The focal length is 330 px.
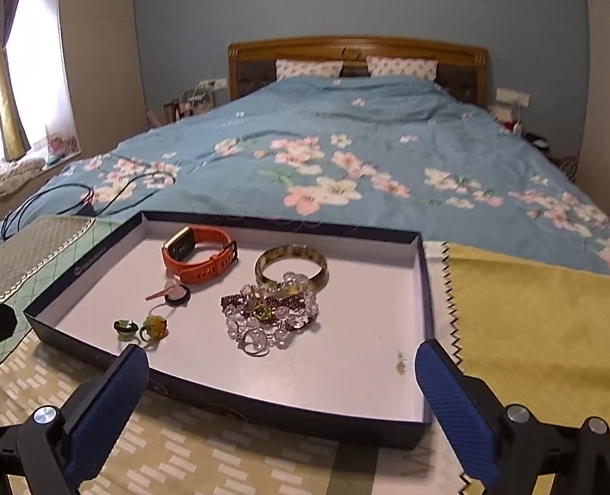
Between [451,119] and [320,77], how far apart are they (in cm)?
88.6

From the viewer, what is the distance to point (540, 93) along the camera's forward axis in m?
1.671

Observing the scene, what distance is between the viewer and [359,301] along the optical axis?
0.832ft

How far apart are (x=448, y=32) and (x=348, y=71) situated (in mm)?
766

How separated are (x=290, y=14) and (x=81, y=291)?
235.6 centimetres

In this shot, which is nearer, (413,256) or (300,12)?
(413,256)

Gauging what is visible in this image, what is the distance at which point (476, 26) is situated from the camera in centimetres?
159.4

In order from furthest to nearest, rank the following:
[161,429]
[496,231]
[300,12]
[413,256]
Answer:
[300,12] → [496,231] → [413,256] → [161,429]

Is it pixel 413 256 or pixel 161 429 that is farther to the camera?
pixel 413 256

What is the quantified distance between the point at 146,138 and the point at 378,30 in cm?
164.7

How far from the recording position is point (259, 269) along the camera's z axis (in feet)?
0.914

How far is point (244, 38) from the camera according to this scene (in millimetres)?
2071

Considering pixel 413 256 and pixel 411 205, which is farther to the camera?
pixel 411 205

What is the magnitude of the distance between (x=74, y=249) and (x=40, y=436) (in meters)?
0.368

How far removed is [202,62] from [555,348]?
275.5cm

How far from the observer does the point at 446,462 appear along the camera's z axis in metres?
0.138

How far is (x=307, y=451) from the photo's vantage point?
0.152 m

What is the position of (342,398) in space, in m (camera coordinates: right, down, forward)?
(0.024, 0.089, 0.180)

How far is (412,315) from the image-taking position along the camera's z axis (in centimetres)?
23.7

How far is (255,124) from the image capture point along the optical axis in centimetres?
99.4

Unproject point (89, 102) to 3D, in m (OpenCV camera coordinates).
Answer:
(-1.621, -1.132, 1.951)

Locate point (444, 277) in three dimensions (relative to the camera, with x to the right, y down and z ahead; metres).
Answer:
(0.124, 0.025, 0.274)

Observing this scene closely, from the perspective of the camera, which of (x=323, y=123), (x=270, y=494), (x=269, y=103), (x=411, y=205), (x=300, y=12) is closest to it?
(x=270, y=494)
